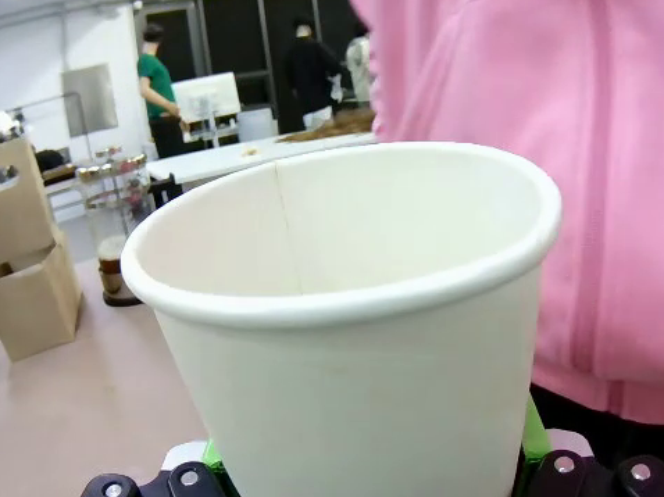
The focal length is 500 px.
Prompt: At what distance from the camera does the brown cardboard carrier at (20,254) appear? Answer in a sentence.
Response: The scene depth at the brown cardboard carrier at (20,254) is 1.7 feet.

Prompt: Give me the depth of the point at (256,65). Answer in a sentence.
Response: From the lens, the point at (256,65) is about 20.9 feet away.

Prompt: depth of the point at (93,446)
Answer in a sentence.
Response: In this image, the depth of the point at (93,446) is roughly 1.1 feet.

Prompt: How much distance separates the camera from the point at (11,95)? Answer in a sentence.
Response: Judging by eye, the point at (11,95) is 16.3 feet from the camera.

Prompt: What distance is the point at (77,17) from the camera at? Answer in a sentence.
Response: The distance between the lens and the point at (77,17) is 17.0 feet.

